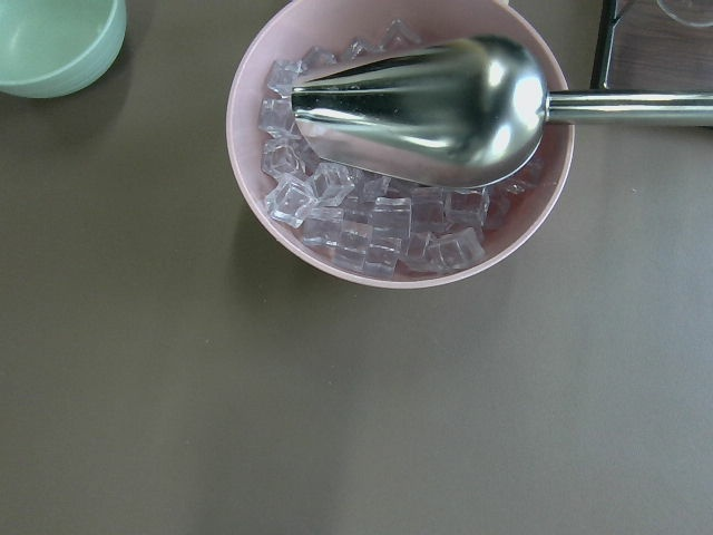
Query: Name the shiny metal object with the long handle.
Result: It is a metal scoop.
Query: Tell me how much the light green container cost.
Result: Can't tell its price from a photo.
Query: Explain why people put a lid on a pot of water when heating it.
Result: A lid traps heat and steam, so the water boils sooner.
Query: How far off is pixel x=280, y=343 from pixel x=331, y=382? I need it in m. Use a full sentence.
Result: Pixel x=331, y=382 and pixel x=280, y=343 are 0.046 metres apart.
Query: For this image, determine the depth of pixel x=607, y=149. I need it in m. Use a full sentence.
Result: The photo places pixel x=607, y=149 at a depth of 0.397 metres.
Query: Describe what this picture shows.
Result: A metal scoop rests on clear ice-like cubes in a pink bowl on a grey-brown surface, with part of a light green container at the top left and part of a dark-edged tray-like object at the top right.
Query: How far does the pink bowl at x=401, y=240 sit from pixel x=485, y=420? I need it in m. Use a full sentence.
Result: The Euclidean distance from pixel x=485, y=420 to the pink bowl at x=401, y=240 measures 0.140 metres.
